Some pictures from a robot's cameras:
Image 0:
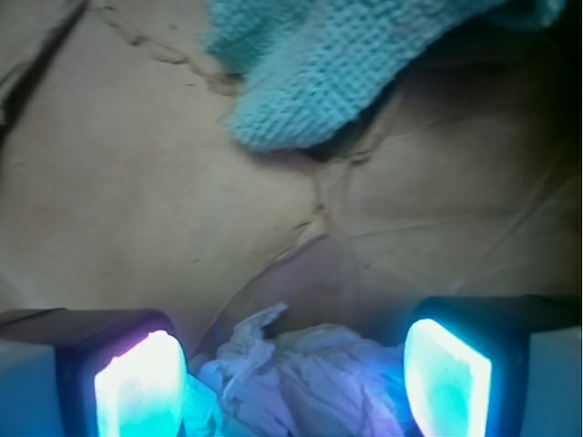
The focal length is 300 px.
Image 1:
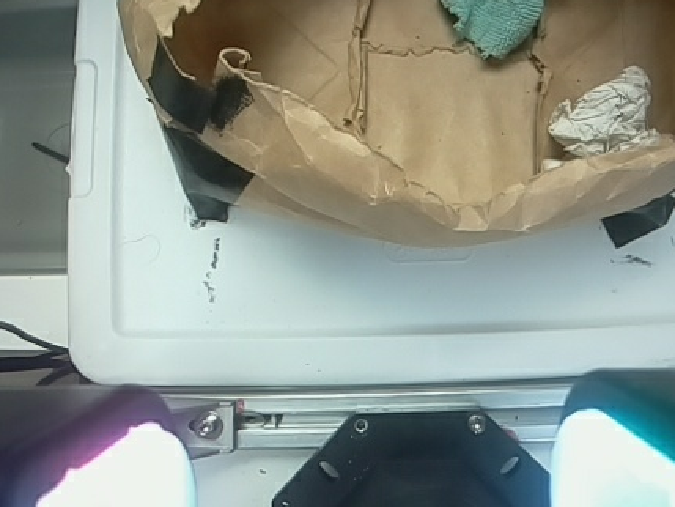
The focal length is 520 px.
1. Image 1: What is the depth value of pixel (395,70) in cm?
29 centimeters
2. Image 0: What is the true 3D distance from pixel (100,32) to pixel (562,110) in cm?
14 centimeters
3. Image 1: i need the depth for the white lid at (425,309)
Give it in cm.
29 centimeters
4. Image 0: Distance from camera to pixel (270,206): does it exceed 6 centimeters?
Yep
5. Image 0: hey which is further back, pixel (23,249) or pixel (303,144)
Pixel (23,249)
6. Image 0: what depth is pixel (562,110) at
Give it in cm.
7 centimeters
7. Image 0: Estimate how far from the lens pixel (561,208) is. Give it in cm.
8 centimeters
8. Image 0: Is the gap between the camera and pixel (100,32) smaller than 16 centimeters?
Yep
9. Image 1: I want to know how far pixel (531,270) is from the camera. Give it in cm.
28 centimeters
